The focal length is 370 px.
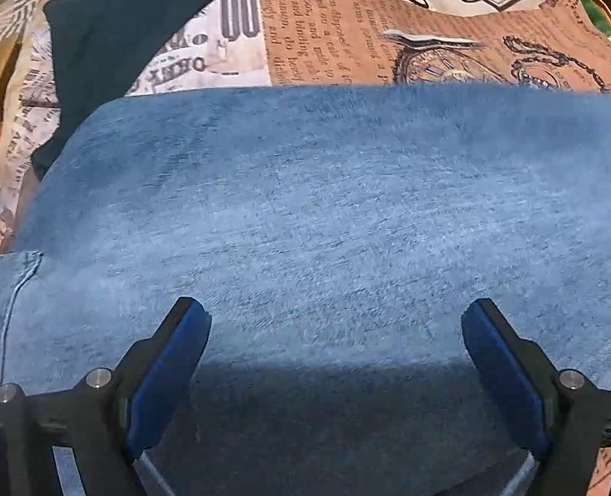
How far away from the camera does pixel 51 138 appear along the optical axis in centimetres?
28.8

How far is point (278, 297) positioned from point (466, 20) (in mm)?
372

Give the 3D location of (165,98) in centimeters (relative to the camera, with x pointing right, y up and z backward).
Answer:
(-8.6, 8.7, -19.6)

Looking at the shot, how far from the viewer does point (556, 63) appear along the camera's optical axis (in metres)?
0.27

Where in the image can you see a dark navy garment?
[125, 23]

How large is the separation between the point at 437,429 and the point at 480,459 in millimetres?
19

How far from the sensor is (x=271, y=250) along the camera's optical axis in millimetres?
147

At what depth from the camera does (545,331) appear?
0.12m

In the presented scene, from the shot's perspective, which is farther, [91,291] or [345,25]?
[345,25]

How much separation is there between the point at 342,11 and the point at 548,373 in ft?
0.99

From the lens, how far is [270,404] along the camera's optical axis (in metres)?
0.12

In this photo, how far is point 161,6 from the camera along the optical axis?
25.1 cm

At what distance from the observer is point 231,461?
0.352 ft

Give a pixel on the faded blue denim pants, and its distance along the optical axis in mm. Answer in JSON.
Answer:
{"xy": [347, 250], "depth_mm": 144}

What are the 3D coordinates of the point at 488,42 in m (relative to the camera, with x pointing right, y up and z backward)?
(0.189, 0.209, -0.302)

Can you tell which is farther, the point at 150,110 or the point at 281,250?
the point at 150,110

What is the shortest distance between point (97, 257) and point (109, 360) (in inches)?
2.17

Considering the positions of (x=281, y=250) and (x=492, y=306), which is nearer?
(x=492, y=306)

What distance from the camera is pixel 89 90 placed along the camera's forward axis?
30.2 cm
